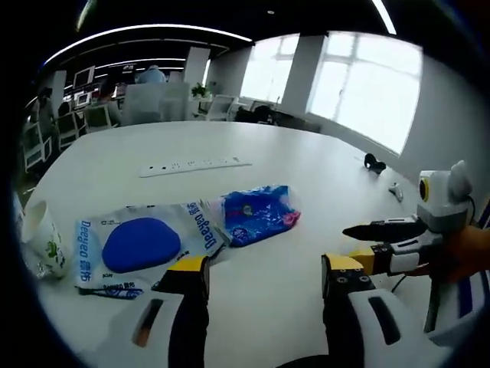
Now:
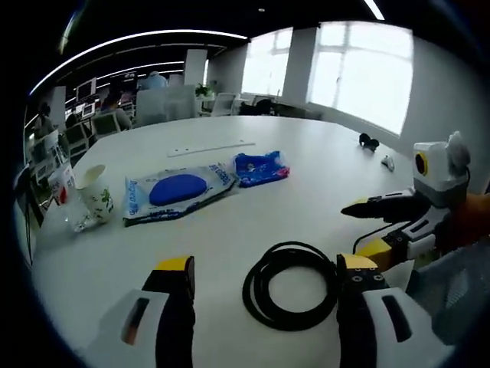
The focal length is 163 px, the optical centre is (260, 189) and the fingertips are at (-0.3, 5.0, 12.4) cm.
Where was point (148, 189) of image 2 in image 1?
[103, 240]
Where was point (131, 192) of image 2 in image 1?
[81, 242]
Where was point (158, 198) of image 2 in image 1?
[113, 261]
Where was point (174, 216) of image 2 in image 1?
[136, 296]
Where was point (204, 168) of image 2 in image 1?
[179, 208]
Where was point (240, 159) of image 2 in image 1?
[231, 201]
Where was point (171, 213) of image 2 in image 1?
[132, 290]
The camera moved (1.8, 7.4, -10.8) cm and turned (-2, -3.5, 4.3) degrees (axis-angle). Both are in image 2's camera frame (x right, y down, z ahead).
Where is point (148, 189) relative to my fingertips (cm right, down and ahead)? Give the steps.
Match in image 1: (103, 240)
Lens distortion: too large to triangulate
Depth by eye ≈ 25.1 cm
Right of the camera ≈ -20.7 cm
Down from the camera ≈ 0.1 cm
Offset = (right, down, depth) - fingertips = (-20.7, 0.1, 25.1) - (-0.3, 5.0, 12.4) = (-20.4, -4.9, 12.7) cm
Between the fingers? no
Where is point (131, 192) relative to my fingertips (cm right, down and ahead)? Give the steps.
Match in image 1: (81, 242)
Lens distortion: too large to triangulate
Depth by eye ≈ 22.3 cm
Right of the camera ≈ -23.0 cm
Down from the camera ≈ 0.5 cm
Offset = (right, down, depth) - fingertips = (-23.0, 0.5, 22.3) - (-0.3, 5.0, 12.4) = (-22.7, -4.5, 9.9) cm
Between the fingers? no
